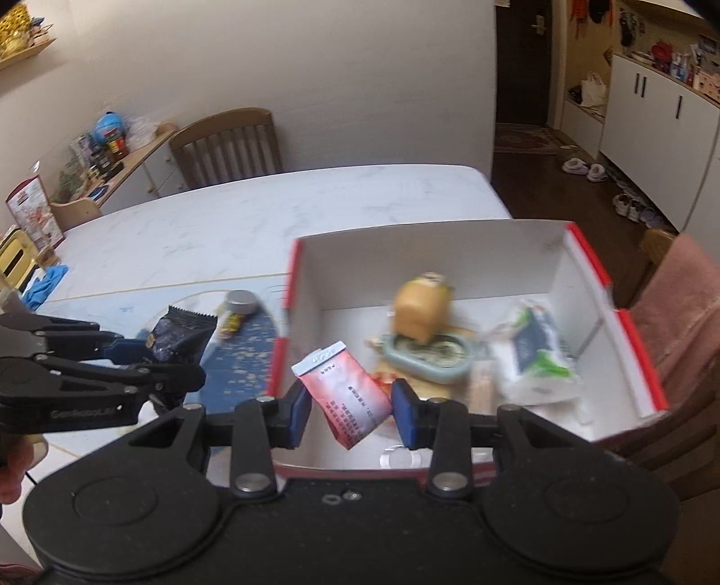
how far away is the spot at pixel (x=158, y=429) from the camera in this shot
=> about 7.4 cm
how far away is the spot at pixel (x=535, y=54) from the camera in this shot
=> about 192.5 cm
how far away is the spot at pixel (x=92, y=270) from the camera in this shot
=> about 56.2 cm
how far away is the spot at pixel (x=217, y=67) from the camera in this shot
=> about 96.1 cm
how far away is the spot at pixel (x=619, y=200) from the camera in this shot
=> about 158.7 cm
